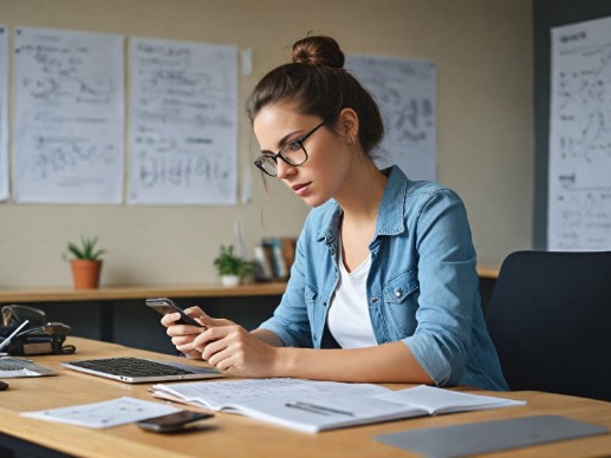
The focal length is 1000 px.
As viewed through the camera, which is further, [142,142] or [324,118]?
[142,142]

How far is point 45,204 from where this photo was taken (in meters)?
4.22

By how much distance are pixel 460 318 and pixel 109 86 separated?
9.49 feet

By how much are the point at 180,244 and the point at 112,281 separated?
1.17 ft

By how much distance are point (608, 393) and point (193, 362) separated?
0.85 meters

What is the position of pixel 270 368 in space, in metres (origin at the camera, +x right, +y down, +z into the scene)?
(-0.06, 0.24, 1.73)

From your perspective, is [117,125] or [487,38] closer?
[117,125]

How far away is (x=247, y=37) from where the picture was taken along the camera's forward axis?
15.3 feet

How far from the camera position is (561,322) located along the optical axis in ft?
7.08

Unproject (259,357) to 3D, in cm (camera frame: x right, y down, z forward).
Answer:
(-8, 22, 172)

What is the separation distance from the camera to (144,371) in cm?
184

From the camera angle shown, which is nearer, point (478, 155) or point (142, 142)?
point (142, 142)

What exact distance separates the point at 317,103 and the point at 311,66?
12cm

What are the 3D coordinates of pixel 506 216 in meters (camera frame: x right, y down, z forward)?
(1.08, -0.07, 5.38)

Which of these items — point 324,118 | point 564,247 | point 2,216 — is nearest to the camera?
point 324,118

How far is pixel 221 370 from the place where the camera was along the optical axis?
186 centimetres

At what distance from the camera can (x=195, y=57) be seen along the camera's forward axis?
4533 mm

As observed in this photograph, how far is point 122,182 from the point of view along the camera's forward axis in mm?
4376

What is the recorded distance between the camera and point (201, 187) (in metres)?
4.56

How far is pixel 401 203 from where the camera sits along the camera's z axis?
202 centimetres

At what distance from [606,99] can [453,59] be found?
0.88 metres

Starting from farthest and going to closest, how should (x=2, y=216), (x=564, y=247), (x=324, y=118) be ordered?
(x=564, y=247) > (x=2, y=216) > (x=324, y=118)

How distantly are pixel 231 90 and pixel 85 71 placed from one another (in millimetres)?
690
